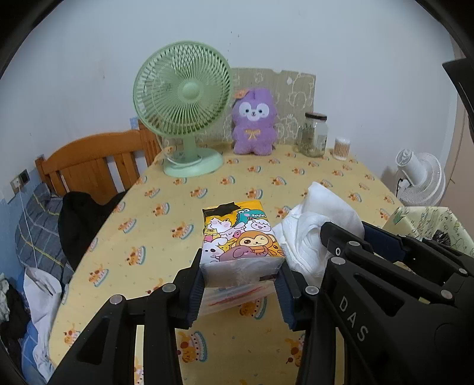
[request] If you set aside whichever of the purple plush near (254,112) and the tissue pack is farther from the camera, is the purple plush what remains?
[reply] no
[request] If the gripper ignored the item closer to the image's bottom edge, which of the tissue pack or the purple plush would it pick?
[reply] the purple plush
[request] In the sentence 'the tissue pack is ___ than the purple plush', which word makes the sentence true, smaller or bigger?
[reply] smaller
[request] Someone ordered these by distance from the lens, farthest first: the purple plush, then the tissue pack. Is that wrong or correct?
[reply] correct
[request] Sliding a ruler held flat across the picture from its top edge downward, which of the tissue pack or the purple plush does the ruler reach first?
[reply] the purple plush
